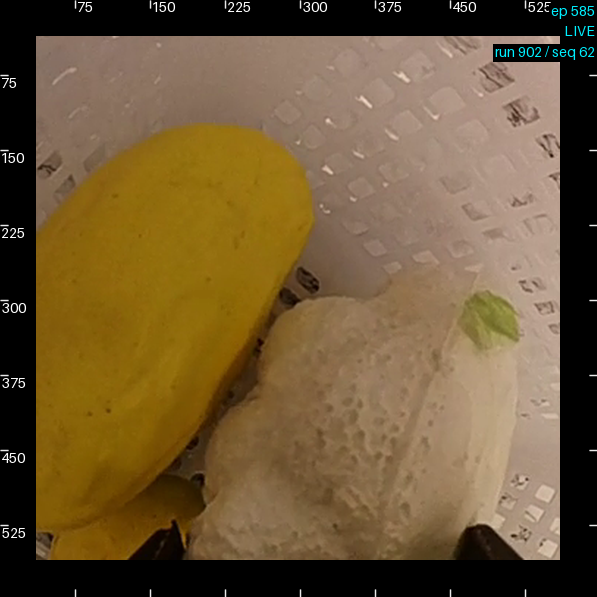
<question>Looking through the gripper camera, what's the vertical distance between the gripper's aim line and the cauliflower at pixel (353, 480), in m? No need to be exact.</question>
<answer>0.03 up</answer>
